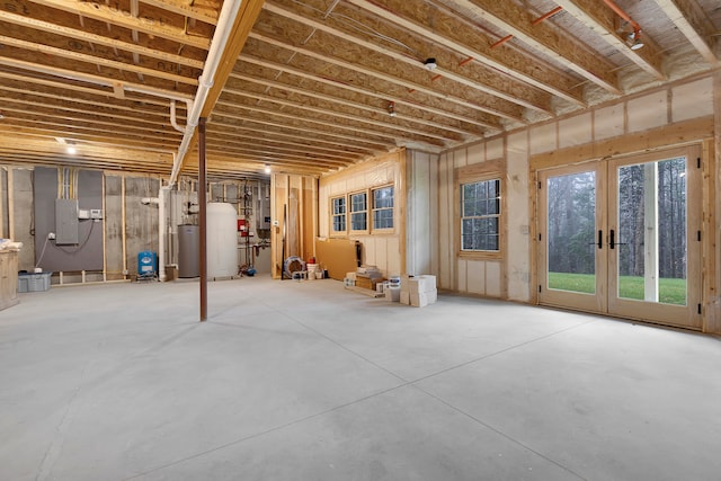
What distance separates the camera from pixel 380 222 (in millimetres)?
7336

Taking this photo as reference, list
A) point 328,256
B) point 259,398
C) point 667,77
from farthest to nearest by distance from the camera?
point 328,256, point 667,77, point 259,398

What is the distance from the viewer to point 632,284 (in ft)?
18.5

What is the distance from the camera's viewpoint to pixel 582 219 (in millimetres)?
4961

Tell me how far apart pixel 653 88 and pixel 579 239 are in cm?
221

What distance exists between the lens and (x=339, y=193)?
8.61 m

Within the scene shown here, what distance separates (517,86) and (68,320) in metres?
7.04

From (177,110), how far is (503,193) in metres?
5.45

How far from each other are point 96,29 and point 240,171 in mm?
6128

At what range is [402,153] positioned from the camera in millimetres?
6438

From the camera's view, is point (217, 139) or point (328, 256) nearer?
point (217, 139)

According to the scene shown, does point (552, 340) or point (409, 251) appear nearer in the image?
point (552, 340)

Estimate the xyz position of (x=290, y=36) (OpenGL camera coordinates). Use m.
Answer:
(-0.68, 1.98, -3.08)

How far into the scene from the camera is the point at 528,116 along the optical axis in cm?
512

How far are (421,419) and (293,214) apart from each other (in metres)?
7.87

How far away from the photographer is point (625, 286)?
189 inches

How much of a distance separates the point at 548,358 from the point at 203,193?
4559mm

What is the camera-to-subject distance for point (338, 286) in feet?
24.1

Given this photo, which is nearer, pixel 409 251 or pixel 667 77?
pixel 667 77

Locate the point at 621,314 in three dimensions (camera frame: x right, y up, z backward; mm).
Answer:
(3513, -1002, -4270)

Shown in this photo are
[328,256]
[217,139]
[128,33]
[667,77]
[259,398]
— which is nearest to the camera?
[259,398]

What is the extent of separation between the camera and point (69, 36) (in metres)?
3.00

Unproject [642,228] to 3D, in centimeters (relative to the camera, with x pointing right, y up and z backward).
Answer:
(368, 16, -414)
